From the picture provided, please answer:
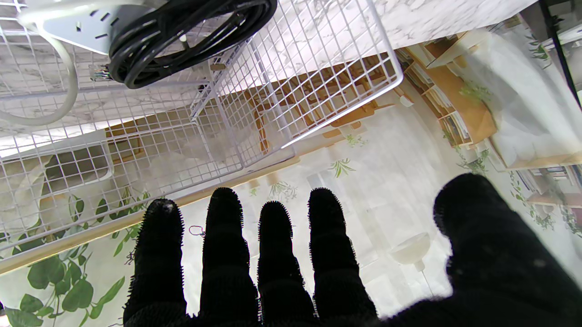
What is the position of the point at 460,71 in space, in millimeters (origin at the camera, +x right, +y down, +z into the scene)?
(761, -408, 1065)

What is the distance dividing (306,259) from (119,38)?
2.113 feet

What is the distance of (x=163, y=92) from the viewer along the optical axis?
400 mm

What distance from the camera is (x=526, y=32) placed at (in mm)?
1039

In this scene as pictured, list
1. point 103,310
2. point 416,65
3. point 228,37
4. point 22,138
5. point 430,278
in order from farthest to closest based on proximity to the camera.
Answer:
point 416,65, point 430,278, point 103,310, point 22,138, point 228,37

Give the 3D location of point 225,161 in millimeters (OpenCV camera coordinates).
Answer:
(-171, -12, 716)

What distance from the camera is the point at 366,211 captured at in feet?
2.419

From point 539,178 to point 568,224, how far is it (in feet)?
0.656

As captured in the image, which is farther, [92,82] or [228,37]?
[92,82]

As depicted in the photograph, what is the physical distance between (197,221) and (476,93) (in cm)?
115.9

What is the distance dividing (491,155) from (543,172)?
292 millimetres

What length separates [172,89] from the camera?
0.401 meters

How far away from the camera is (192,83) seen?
1.330 ft

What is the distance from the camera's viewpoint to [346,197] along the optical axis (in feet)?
2.428

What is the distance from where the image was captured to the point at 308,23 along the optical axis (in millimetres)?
360

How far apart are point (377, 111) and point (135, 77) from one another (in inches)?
32.76

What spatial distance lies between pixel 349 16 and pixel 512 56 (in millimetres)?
1104

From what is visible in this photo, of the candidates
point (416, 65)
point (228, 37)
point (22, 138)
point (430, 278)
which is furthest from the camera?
point (416, 65)

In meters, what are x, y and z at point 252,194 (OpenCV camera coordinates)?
(-0.091, 0.079, 0.703)

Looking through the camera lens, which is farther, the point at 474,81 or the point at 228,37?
the point at 474,81

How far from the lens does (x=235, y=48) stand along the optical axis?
11.55 inches

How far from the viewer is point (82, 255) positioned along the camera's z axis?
608 millimetres

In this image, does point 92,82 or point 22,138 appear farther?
point 22,138
